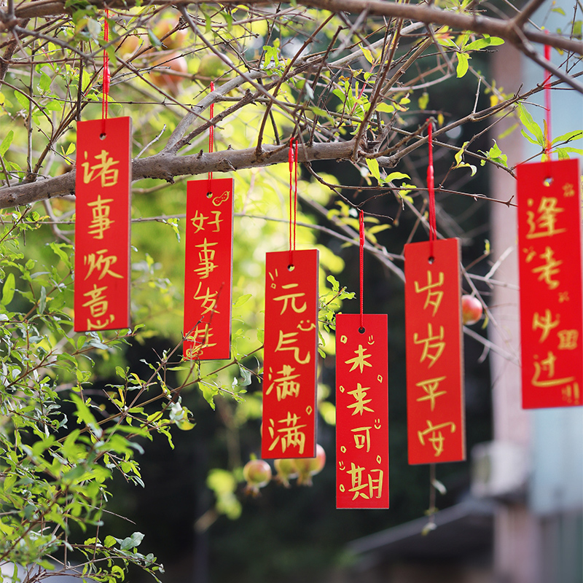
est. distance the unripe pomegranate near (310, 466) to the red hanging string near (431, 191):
32.4 centimeters
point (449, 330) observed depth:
50.5 centimeters
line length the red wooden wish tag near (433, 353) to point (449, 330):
1.3 centimeters
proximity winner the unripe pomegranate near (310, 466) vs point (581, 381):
point (581, 381)
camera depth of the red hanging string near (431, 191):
53.6 centimeters
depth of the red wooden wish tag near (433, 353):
50.6 centimeters
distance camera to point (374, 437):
55.9 centimeters
